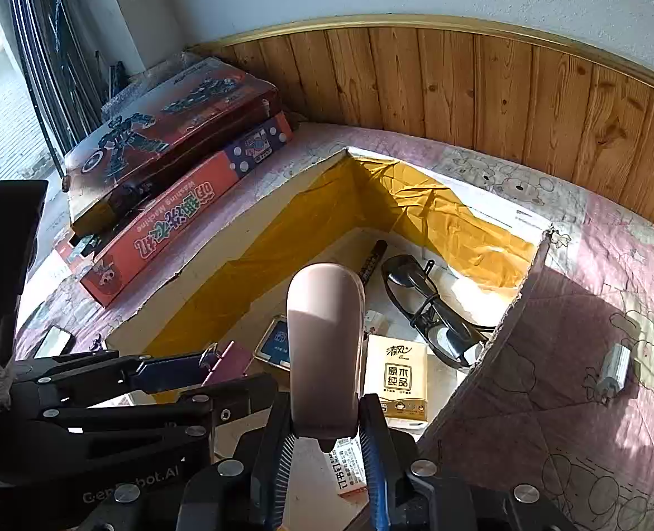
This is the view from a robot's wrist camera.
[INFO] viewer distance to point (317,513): 22.2 centimeters
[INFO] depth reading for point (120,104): 67.2 centimeters
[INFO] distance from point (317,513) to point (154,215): 46.6 centimeters
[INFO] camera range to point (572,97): 37.3 centimeters
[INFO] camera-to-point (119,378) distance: 15.7 centimeters
